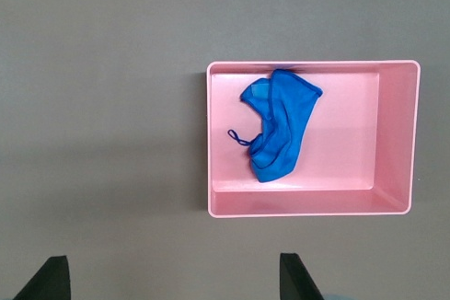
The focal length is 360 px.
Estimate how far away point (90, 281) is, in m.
0.68
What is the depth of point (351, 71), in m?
0.62
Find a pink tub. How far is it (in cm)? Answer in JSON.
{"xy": [354, 167], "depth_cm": 64.9}
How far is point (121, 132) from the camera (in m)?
0.64
